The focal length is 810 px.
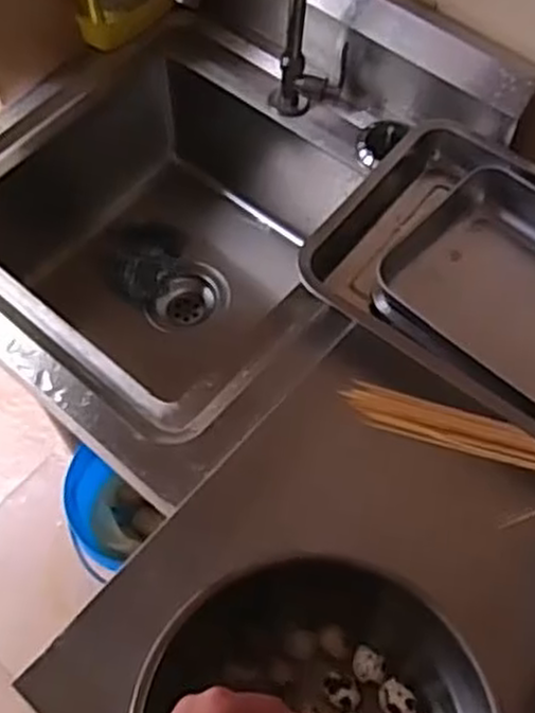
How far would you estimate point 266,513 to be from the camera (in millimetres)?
748

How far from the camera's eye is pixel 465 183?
842 millimetres

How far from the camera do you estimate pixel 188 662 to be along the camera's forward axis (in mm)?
609

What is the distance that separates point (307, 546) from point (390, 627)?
11.9 centimetres

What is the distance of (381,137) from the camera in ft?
3.024

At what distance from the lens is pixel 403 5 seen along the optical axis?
89.2 centimetres

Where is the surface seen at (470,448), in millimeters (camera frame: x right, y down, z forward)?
(186, 85, 746)

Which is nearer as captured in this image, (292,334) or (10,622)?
(292,334)

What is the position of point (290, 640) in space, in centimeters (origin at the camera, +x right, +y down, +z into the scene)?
(1.8, 22.4, 63.7)

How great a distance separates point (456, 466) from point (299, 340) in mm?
193

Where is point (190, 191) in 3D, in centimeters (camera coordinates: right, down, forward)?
(-10.8, -23.0, 113.0)

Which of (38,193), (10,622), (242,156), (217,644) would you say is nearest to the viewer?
(217,644)

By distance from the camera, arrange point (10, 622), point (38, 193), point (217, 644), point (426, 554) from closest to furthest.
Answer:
point (217, 644), point (426, 554), point (38, 193), point (10, 622)

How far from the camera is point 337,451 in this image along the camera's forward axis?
2.496ft

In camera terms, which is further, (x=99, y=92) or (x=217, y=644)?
(x=99, y=92)

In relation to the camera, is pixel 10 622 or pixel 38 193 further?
pixel 10 622

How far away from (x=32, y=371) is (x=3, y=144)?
0.316 metres

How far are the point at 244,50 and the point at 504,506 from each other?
2.152 feet

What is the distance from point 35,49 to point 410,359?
58.8cm

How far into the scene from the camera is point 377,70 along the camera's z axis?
945 mm

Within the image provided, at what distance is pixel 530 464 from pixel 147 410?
355 millimetres

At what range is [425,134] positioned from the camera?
866mm

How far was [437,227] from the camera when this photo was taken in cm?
84.0
